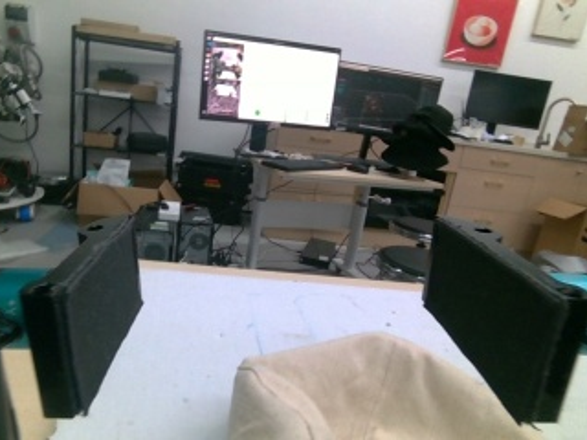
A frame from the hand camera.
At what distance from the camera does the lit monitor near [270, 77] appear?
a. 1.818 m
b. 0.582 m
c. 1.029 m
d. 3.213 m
a
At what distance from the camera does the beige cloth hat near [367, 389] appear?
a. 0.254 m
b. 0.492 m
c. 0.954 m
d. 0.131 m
a
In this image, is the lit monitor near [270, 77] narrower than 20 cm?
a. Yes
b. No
b
